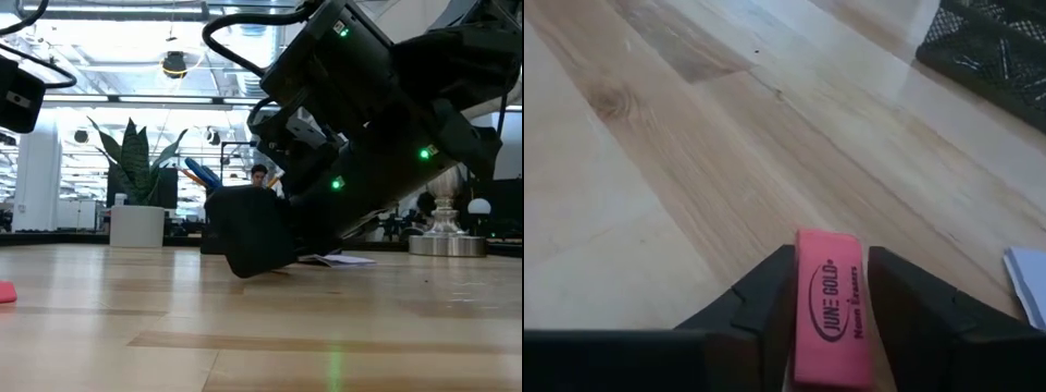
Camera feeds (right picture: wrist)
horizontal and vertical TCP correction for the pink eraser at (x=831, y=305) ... left 0.2 cm; down 0.1 cm
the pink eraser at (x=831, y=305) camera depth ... 9.0 cm
